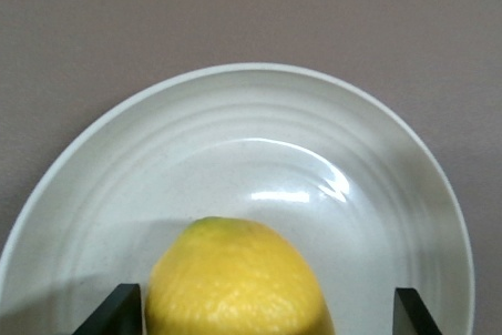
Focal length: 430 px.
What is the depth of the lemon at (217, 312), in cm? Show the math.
Actual size: about 6.1 cm
Opposite edges: (145, 312), (329, 312)
Size in pixels = 329 - 145 = 184 px
Distance = focal length * actual size / size in pixels = 430 * 6.1 / 184 = 14.3 cm
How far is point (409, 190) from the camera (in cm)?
20.8
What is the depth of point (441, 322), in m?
0.206
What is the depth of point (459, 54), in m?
0.244
